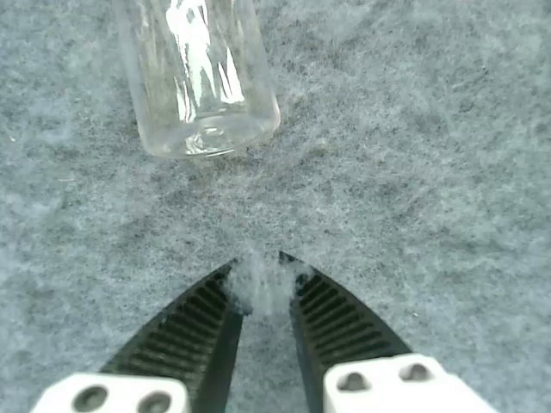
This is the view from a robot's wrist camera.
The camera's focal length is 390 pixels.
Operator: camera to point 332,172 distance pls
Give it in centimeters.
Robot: around 13.5 centimeters
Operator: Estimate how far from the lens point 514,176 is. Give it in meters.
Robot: around 0.131 meters
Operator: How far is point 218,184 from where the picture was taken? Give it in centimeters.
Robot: around 13.7 centimeters
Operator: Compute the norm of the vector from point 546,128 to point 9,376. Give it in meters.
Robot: around 0.205 meters
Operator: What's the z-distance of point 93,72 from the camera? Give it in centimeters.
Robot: around 14.2 centimeters
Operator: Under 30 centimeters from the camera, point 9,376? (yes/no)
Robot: yes
